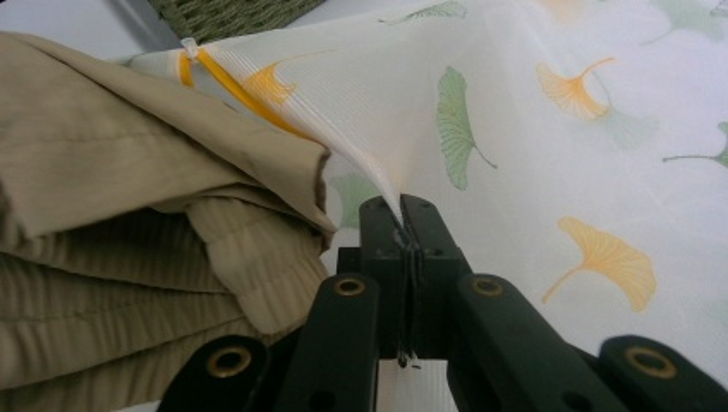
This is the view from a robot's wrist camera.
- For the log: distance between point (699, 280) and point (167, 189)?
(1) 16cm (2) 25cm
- 2
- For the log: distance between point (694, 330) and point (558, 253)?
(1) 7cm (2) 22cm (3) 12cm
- 1
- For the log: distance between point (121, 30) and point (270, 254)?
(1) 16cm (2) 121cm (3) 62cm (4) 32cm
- 4
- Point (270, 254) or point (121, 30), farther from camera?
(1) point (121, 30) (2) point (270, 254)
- 1
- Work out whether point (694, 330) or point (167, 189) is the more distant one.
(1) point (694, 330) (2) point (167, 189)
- 1
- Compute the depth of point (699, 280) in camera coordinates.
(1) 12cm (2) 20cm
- 2
